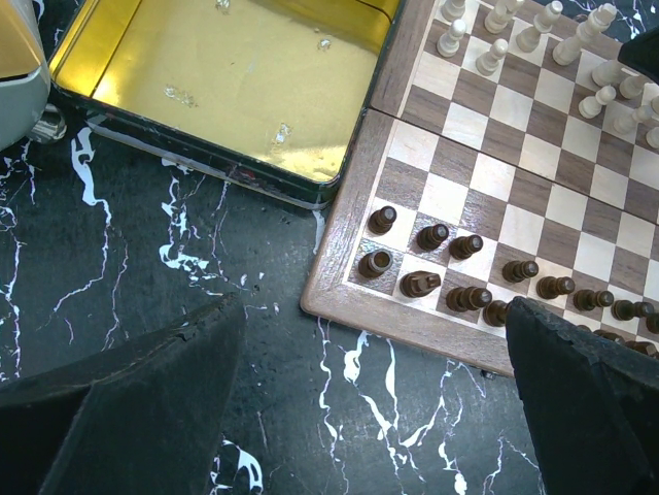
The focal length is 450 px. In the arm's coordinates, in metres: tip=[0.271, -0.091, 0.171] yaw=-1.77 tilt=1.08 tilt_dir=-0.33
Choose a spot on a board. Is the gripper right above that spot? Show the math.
Board: pixel (481, 155)
Going straight down, the gripper lands at: (326, 319)
Offset right in the image: about 0.107 m
Offset up in the image: about 0.116 m
Image right, in the arm's axes = (cos(yaw), sin(yaw)) = (cos(-1.77), sin(-1.77)) = (-0.198, -0.980)
Image up, in the arm's axes = (-sin(yaw), cos(yaw)) = (0.980, -0.198)
Move = offset right * image right + offset up * image up = 0.107 * (-0.198, -0.980) + 0.116 * (0.980, -0.198) = (0.092, -0.128) m
New position = tip + move = (0.271, -0.091) + (0.092, -0.128) = (0.363, -0.219) m
Distance to move = sqrt(0.092^2 + (-0.128)^2) = 0.158 m
Lined up (within 0.02 m)? 0.158 >= 0.02, so no
